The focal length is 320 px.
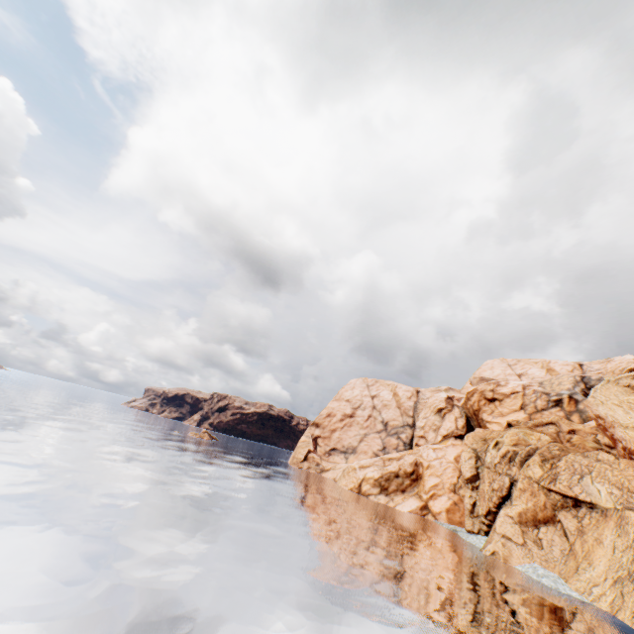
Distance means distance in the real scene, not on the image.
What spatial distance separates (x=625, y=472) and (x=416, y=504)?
2669 cm

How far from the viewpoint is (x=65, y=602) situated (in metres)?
11.2

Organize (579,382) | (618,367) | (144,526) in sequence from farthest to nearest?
(618,367) > (579,382) > (144,526)

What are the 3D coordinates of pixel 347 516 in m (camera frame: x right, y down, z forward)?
(3.37, 22.28, 35.38)

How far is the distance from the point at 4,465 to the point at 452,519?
5235cm

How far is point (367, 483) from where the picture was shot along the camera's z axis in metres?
55.3

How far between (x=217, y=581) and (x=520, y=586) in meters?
25.5

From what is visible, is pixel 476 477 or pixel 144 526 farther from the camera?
pixel 476 477

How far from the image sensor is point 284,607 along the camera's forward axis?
14219 mm

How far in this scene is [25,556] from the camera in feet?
43.7

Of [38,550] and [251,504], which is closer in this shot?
[38,550]

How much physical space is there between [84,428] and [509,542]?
61566 millimetres

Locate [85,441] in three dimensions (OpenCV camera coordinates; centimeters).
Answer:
(-3017, 1621, 4134)

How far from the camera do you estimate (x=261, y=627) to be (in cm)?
1244

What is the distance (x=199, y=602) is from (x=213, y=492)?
1984 centimetres

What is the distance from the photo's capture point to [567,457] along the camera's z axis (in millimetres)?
38719

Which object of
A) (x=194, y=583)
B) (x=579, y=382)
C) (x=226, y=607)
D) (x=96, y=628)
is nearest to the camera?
(x=96, y=628)

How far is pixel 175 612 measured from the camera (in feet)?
39.7

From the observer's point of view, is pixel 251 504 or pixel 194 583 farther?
pixel 251 504

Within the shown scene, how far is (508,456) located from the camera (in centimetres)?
4112

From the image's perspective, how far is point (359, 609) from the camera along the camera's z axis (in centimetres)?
1571

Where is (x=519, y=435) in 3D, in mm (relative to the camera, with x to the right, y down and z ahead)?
(27979, 16350, 43781)

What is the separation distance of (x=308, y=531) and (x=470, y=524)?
27.0 meters
